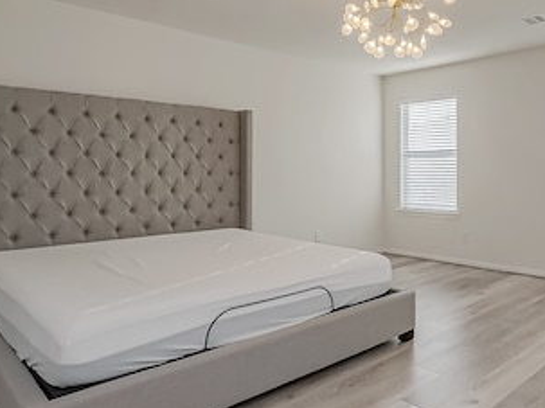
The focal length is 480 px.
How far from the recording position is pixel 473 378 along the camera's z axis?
261 cm

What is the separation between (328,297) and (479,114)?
11.3ft

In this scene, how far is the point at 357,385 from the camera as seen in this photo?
2.67 m

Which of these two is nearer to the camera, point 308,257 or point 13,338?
point 13,338

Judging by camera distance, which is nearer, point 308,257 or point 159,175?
point 308,257

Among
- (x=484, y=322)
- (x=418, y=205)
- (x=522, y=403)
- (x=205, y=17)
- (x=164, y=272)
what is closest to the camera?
(x=522, y=403)

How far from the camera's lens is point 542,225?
4.61 metres

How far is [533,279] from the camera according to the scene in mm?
4615

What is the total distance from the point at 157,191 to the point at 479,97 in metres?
3.55

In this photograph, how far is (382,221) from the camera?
6407 mm

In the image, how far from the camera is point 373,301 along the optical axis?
3042mm

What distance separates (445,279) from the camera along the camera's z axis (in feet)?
15.8

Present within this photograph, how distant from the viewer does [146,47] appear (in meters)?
4.40

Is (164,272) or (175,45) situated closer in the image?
(164,272)

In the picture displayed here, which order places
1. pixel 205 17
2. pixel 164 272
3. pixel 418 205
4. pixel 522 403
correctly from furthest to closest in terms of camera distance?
pixel 418 205 > pixel 205 17 > pixel 164 272 > pixel 522 403

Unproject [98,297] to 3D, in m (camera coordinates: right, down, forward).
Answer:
(-0.71, 0.38, 2.37)

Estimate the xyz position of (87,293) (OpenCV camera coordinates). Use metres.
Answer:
(-0.78, 0.37, 2.43)

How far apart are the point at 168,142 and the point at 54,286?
6.64 feet

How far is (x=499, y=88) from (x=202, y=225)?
344 centimetres

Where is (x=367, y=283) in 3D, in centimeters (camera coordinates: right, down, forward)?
(62, 48, 301)

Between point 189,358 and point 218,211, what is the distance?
8.09 ft

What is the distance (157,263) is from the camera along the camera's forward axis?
3077mm

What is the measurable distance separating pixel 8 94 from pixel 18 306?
1.88 m
